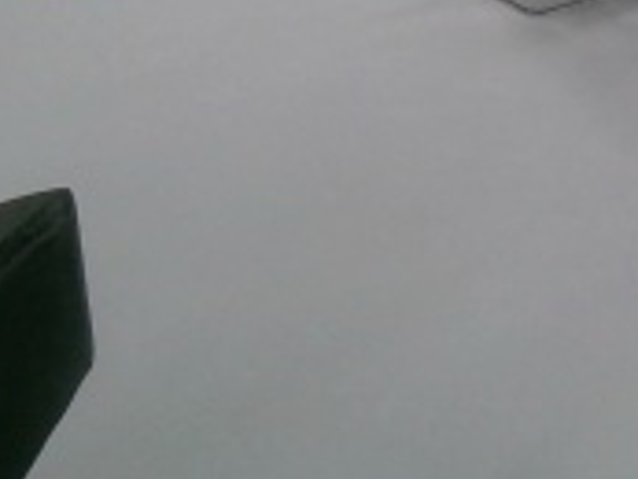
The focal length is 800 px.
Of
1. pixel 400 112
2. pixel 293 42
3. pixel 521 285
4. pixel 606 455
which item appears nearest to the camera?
pixel 606 455

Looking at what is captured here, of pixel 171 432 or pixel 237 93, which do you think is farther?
pixel 237 93

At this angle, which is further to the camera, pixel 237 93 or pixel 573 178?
pixel 237 93

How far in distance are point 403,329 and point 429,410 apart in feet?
0.091

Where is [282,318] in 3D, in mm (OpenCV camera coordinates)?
(-10, 22, 229)

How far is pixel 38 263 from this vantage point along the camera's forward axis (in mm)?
84

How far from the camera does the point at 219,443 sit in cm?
19.9

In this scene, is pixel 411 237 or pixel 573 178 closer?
pixel 411 237

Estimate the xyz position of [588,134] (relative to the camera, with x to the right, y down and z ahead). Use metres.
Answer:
(0.102, -0.040, 0.294)

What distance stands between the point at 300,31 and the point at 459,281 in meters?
0.172

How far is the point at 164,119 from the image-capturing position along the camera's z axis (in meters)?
0.309

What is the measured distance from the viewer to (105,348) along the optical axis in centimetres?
22.3

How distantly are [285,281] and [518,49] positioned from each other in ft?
0.567

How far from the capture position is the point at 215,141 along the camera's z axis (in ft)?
0.973

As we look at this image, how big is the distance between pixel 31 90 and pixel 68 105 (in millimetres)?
21

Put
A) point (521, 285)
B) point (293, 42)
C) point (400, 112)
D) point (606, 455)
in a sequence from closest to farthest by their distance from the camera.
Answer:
point (606, 455)
point (521, 285)
point (400, 112)
point (293, 42)

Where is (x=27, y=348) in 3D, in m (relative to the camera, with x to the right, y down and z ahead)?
(-0.029, 0.011, 0.083)

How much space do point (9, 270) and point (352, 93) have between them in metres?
0.253

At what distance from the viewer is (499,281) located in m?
0.237

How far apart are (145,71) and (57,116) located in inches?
1.73

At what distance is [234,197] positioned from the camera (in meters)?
0.271

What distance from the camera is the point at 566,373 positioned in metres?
0.211

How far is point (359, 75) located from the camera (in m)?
0.330
